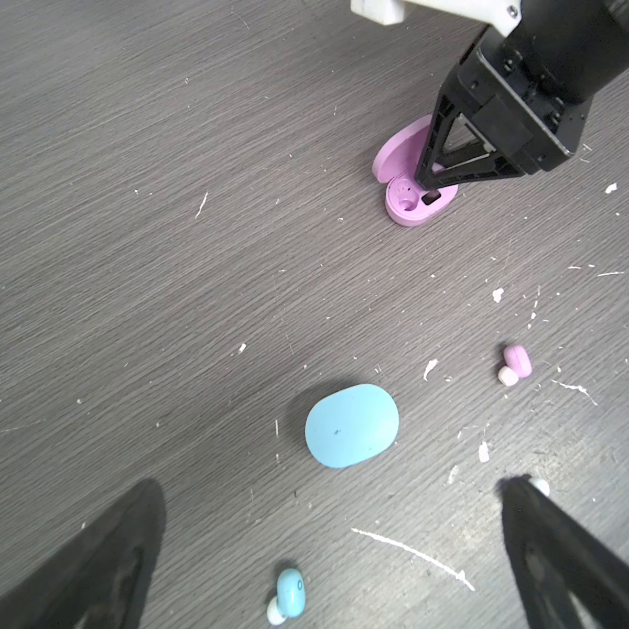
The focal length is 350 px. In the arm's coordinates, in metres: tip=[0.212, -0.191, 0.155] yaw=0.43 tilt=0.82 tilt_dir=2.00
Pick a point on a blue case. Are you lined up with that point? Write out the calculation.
Blue case: pixel (351, 425)
Going straight down, the gripper lands at: (325, 467)
Error right in the picture ≈ 0.015 m
Error up in the picture ≈ 0.022 m
Picture right, in the arm's axes = (cos(yaw), sin(yaw)) = (cos(0.43), sin(0.43)) = (0.909, 0.417)
Picture up, in the arm's axes = (-sin(yaw), cos(yaw)) = (-0.417, 0.909)
Move = error right × picture right + error up × picture up = 0.015 × (0.909, 0.417) + 0.022 × (-0.417, 0.909) = (0.004, 0.026) m
New position = tip + move = (0.212, -0.191) + (0.004, 0.026) = (0.216, -0.165) m
Distance to move = √(0.004² + 0.026²) = 0.026 m
Lined up (within 0.02 m)? 0.026 ≥ 0.02, so no
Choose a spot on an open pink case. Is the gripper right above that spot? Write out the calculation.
Open pink case: pixel (407, 211)
Going straight down, the gripper lands at: (325, 467)
Error right in the picture ≈ 0.062 m
Error up in the picture ≈ 0.165 m
Picture right, in the arm's axes = (cos(yaw), sin(yaw)) = (cos(0.43), sin(0.43)) = (0.909, 0.417)
Picture up, in the arm's axes = (-sin(yaw), cos(yaw)) = (-0.417, 0.909)
Move = error right × picture right + error up × picture up = 0.062 × (0.909, 0.417) + 0.165 × (-0.417, 0.909) = (-0.012, 0.176) m
New position = tip + move = (0.212, -0.191) + (-0.012, 0.176) = (0.200, -0.015) m
Distance to move = √((-0.012)² + 0.176²) = 0.176 m
Lined up (within 0.02 m)? 0.176 ≥ 0.02, so no
